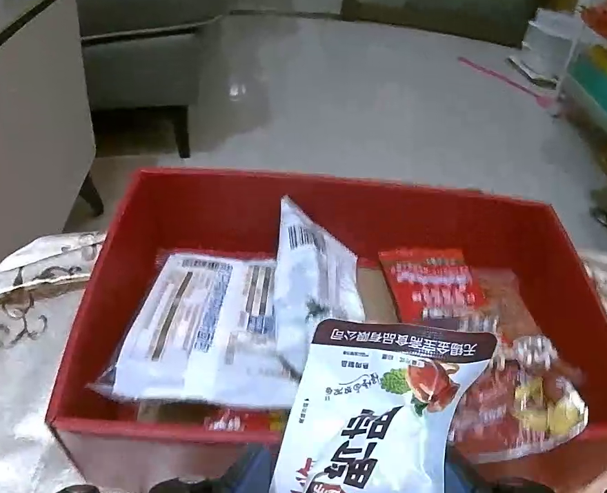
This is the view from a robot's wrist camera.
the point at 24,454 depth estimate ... 0.23m
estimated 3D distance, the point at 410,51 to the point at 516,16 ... 0.54m
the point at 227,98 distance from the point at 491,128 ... 0.62m
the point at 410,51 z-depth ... 1.52m
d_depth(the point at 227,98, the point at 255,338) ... 0.90m
